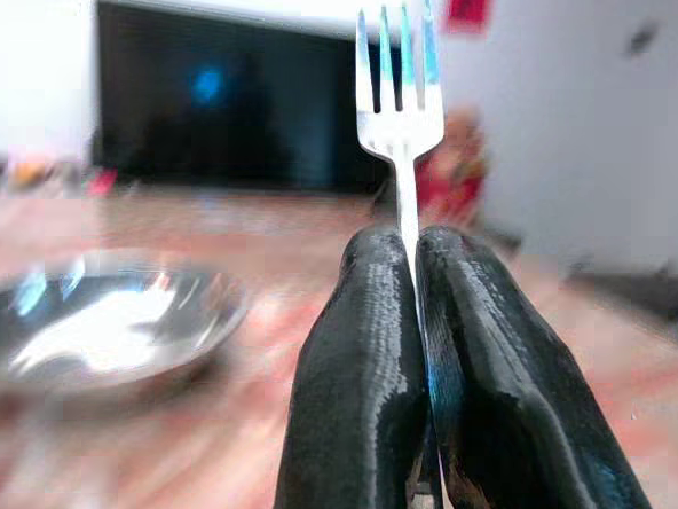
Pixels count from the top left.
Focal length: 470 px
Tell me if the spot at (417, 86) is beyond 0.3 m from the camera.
No

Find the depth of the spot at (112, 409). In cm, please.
26.4 cm

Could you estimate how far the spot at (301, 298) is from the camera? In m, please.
0.462 m

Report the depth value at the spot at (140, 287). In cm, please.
35.7 cm

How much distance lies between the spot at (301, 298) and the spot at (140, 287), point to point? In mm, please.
159 mm

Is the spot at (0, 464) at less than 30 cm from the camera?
Yes

